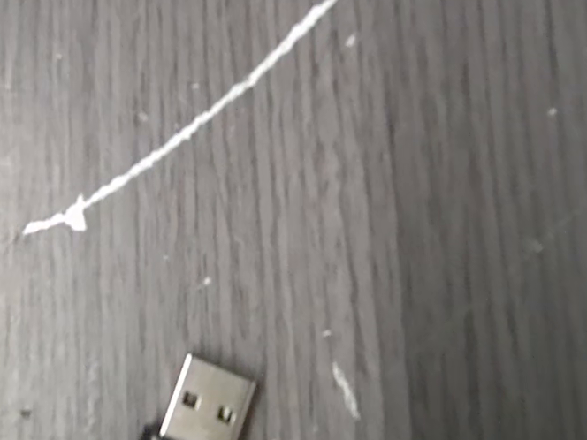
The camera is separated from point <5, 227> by 10 cm.
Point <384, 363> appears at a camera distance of 10 cm.
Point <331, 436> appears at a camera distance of 10 cm.
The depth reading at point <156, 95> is 10 cm.
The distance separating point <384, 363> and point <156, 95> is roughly 6 cm.
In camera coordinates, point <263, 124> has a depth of 11 cm.
